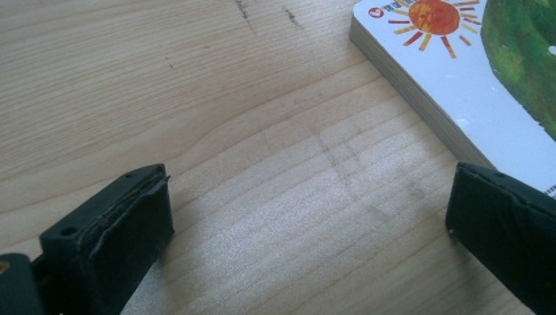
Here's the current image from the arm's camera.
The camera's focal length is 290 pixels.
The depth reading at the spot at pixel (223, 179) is 10 centimetres.
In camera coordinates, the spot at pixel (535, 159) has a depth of 9 centimetres.
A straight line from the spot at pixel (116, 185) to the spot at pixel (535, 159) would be 13 centimetres long.
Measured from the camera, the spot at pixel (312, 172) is 11 centimetres away.
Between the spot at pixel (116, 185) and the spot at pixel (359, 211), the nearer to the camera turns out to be the spot at pixel (116, 185).
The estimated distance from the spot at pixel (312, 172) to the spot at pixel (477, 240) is 5 centimetres.
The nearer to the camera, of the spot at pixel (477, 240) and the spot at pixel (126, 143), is the spot at pixel (477, 240).
